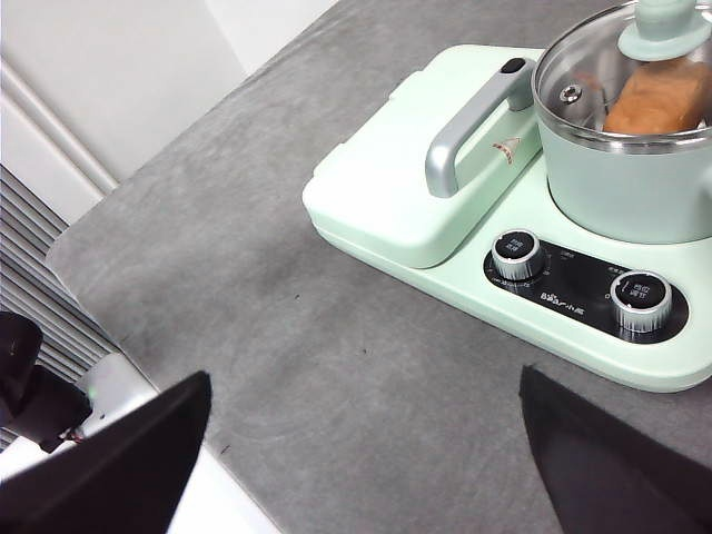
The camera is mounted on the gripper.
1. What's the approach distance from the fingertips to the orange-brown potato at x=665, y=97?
Roughly 21.8 cm.
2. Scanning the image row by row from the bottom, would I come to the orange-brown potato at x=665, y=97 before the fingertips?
Nope.
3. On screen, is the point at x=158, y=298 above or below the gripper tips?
The point at x=158, y=298 appears above the gripper tips in the shot.
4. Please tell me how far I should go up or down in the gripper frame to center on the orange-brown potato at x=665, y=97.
The gripper should go 5.7 cm up.
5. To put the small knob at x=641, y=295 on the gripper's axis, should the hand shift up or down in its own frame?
It's down in the gripper's frame.
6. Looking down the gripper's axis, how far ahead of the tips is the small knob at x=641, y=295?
The small knob at x=641, y=295 is 16.9 cm ahead.
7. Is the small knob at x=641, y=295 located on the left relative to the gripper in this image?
nope
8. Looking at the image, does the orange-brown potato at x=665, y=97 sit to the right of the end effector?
yep
